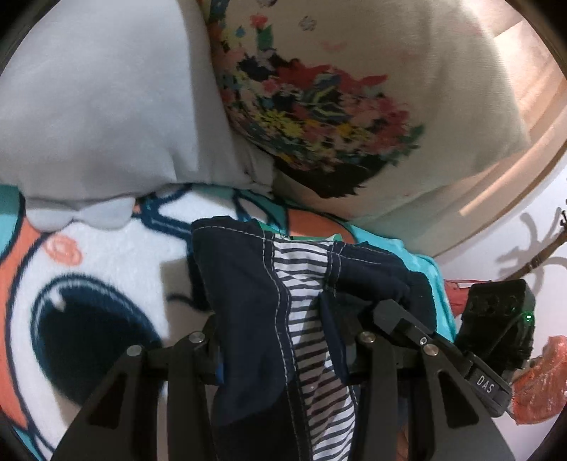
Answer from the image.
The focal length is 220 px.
Hey, which is nearer the camera, the pants seen at (245, 284) or pixel (137, 259)?
=> The pants seen at (245, 284) are nearer.
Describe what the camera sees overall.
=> A dark garment with a lighter panel is bunched up at the black gripper in the foreground. Behind it are a colourful printed blanket and some cushions. Part of a pale, curved structure shows on the right.
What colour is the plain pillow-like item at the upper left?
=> It is light grey.
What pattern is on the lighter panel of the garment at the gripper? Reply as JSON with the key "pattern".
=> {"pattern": "stripes"}
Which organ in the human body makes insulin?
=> The pancreas
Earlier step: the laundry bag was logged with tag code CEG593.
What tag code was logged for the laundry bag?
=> The laundry bag's tag code was CEG593.
